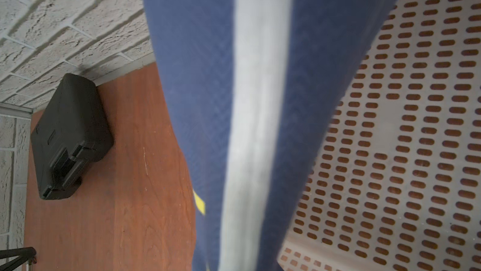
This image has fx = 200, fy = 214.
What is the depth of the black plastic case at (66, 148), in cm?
45.3
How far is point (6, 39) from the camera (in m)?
0.389
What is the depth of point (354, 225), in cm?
21.9
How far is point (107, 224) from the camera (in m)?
0.458
